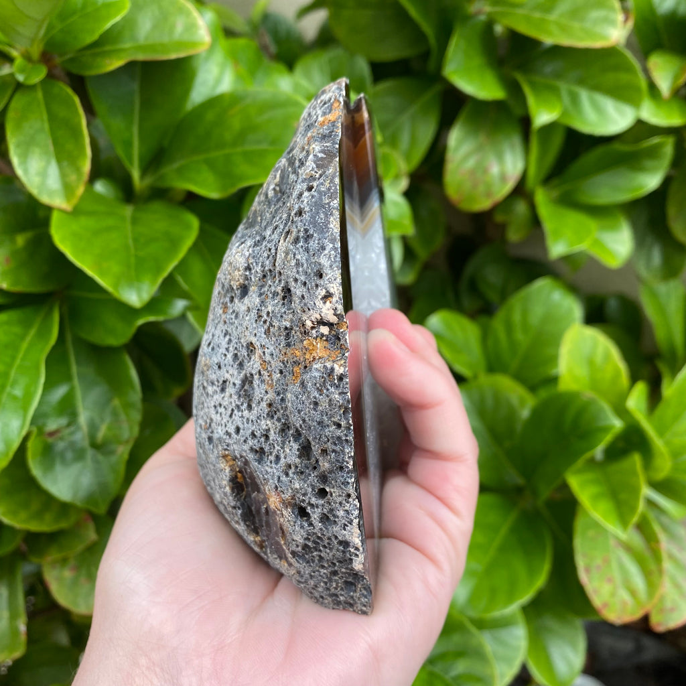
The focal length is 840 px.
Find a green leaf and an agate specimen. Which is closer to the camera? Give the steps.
Green leaf: pixel (84, 422), depth ≈ 31.3 cm
Agate specimen: pixel (301, 364), depth ≈ 21.3 cm
Comparison: 21.3 < 31.3
Closer: agate specimen
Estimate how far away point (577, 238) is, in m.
0.391
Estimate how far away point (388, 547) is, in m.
0.283
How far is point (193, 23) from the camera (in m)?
0.298
